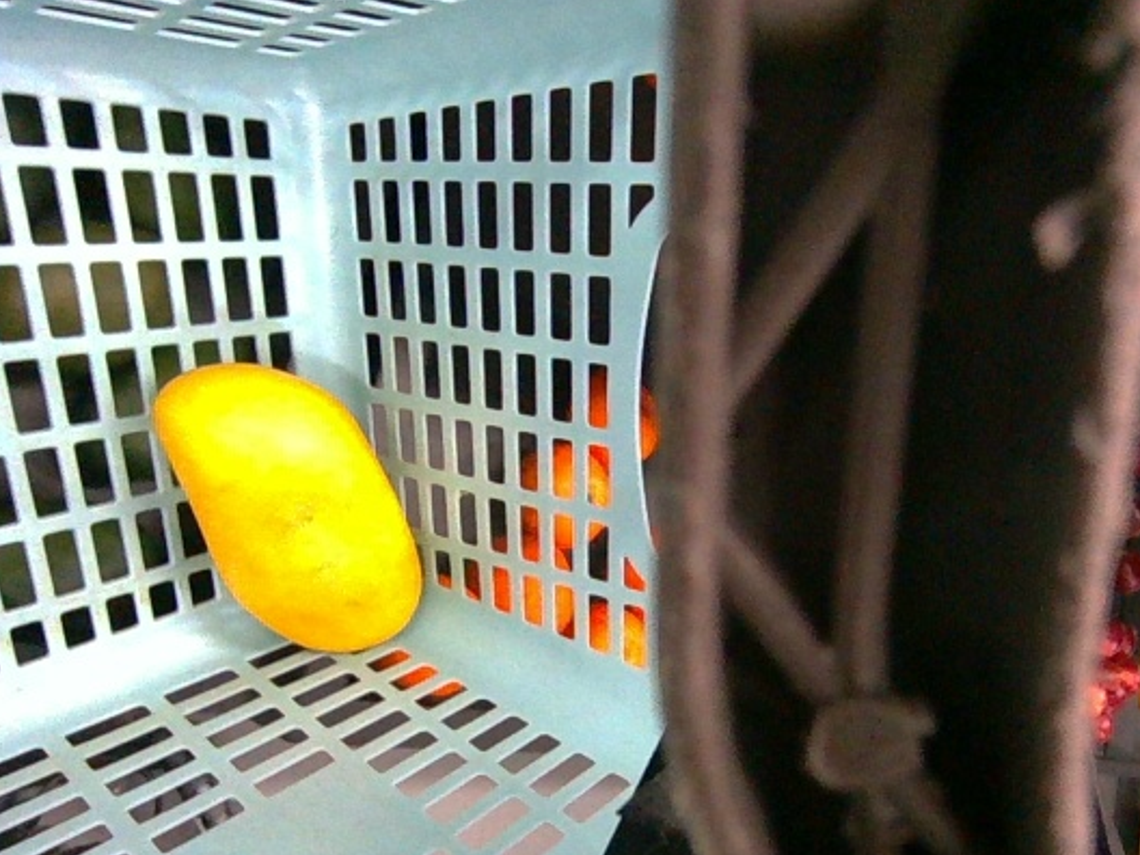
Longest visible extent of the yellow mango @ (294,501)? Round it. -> ~11 cm
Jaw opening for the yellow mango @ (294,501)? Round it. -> ~6 cm
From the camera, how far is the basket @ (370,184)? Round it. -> ~28 cm
